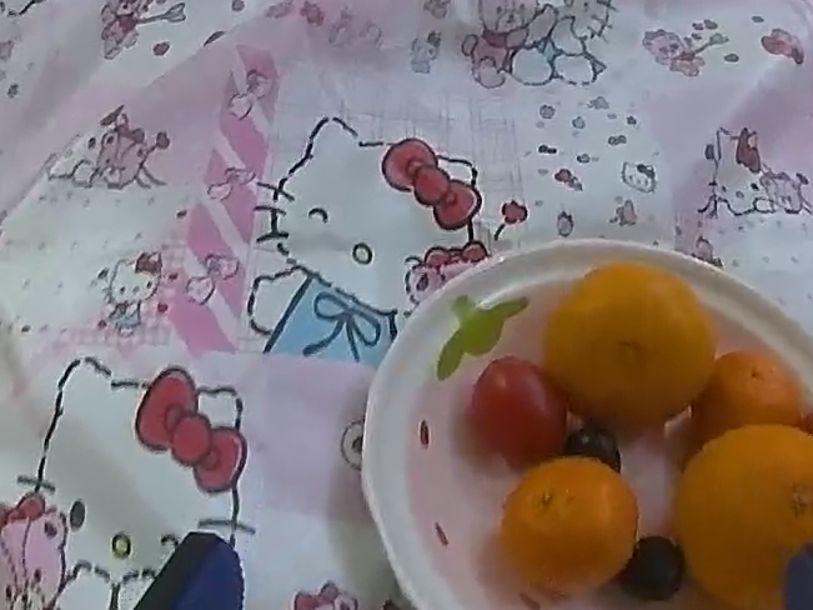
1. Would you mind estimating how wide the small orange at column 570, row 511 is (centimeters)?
roughly 4.4 centimetres
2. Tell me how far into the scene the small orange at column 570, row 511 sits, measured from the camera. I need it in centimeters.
roughly 23.8 centimetres
